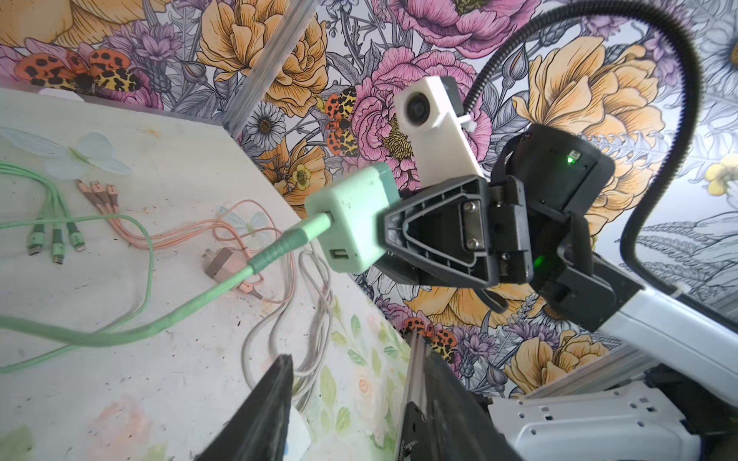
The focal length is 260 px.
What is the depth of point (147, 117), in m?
0.491
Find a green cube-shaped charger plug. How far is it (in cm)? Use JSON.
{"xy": [359, 196], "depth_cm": 12.1}
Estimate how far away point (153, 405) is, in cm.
24.0
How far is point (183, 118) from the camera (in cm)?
62.2
